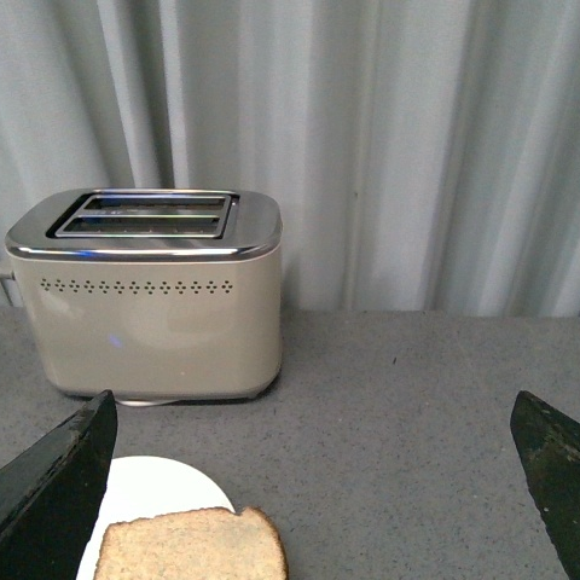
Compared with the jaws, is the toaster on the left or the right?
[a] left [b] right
[a]
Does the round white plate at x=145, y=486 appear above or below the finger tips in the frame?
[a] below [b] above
[a]
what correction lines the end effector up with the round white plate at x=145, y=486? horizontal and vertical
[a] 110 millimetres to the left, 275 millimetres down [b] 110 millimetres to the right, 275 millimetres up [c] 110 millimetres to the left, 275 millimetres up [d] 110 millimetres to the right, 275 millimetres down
[a]
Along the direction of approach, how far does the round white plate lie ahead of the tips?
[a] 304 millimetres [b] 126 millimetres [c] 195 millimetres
[c]
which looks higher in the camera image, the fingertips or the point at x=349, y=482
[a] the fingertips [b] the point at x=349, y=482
[a]
